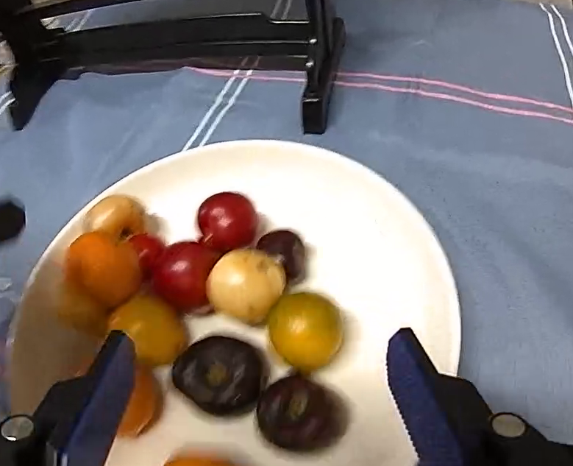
What's nearer the camera in this picture, the point at (538, 213) or the point at (420, 51)?
the point at (538, 213)
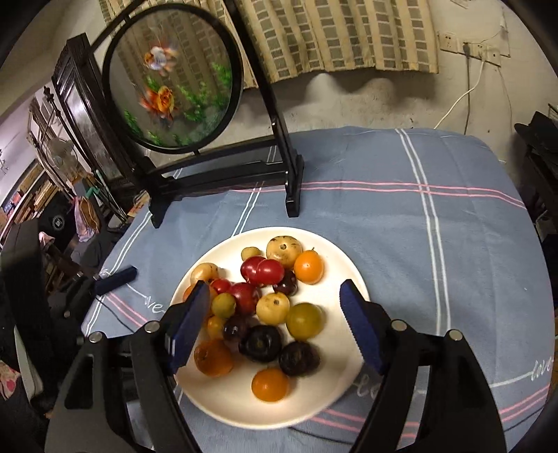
What's nearer the camera in this picture, the point at (326, 87) or the bright orange fruit at (308, 267)?
the bright orange fruit at (308, 267)
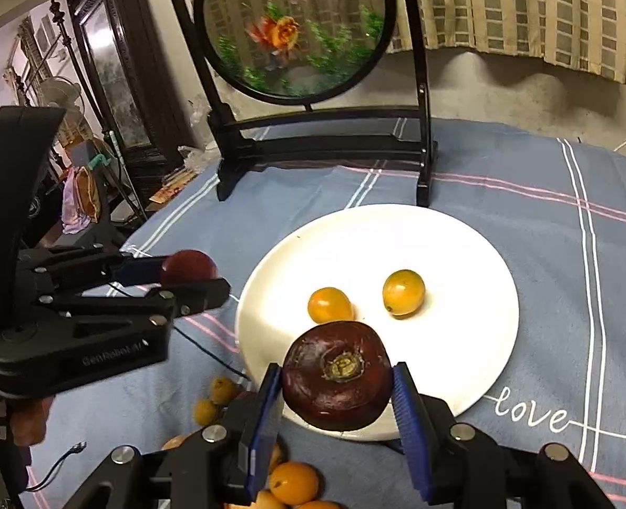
What's nearer the camera in this picture, the point at (582, 165) or the point at (483, 438)?
the point at (483, 438)
